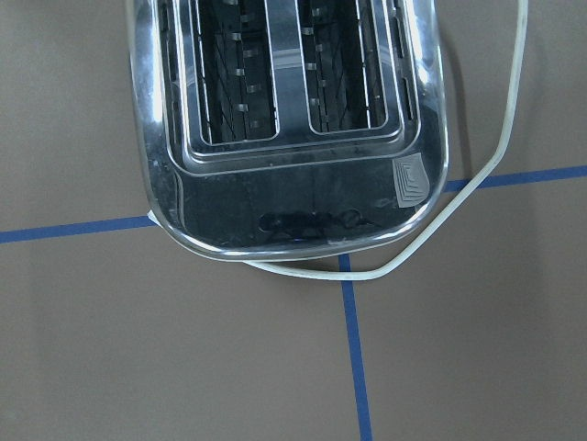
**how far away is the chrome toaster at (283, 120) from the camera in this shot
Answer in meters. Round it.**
0.21 meters

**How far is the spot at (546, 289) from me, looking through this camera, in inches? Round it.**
15 inches

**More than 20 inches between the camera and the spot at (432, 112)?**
no

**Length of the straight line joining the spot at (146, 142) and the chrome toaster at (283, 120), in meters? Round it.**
0.07 meters

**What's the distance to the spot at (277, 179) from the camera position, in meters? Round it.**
0.20 meters

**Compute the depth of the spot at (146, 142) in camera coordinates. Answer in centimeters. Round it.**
21 centimeters

